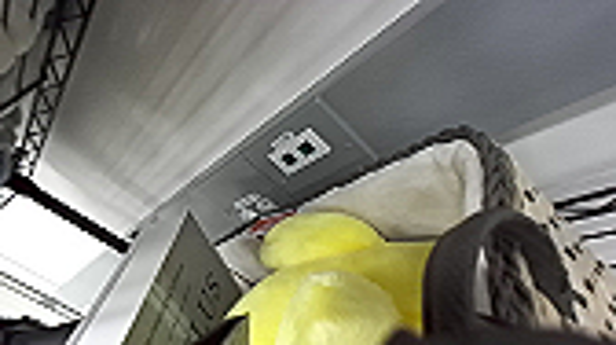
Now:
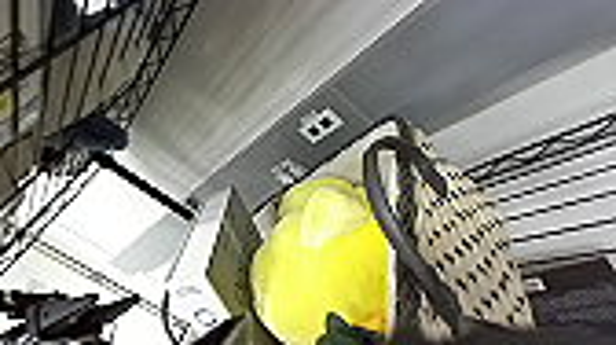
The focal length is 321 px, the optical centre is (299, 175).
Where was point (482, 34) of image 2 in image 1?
[557, 22]
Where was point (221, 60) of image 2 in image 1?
[163, 56]
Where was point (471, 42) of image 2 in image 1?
[537, 34]
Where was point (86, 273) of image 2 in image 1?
[37, 298]
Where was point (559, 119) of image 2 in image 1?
out of view
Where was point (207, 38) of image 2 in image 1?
[140, 24]
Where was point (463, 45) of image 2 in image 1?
[524, 39]
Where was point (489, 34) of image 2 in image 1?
[569, 22]
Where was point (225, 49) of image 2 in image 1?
[166, 41]
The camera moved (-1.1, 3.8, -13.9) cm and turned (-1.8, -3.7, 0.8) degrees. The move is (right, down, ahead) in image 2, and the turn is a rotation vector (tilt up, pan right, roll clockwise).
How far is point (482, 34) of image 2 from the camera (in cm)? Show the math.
Match in image 1: (557, 22)
Lens distortion: small
Without the rotation = (557, 22) rotated by (1.8, 3.7, -0.8) degrees = (595, -4)
Shift in x = 595 - 482 = 113 px
Pixels from centre = 595 - 299 = 296 px
Depth = (focal length × move right - pixels from centre × move ahead) / shift = (321 × (-1.1) - 296 × (-13.9)) / 113 = (-353.1 - (-4114.4)) / 113 = 3761.3 / 113 = 33.3 cm
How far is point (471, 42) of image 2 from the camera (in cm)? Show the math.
Match in image 1: (537, 34)
Lens distortion: small
Without the rotation = (537, 34) rotated by (1.8, 3.7, -0.8) degrees = (573, 10)
Shift in x = 573 - 471 = 102 px
Pixels from centre = 573 - 299 = 274 px
Depth = (focal length × move right - pixels from centre × move ahead) / shift = (321 × (-1.1) - 274 × (-13.9)) / 102 = (-353.1 - (-3808.6)) / 102 = 3455.5 / 102 = 33.9 cm
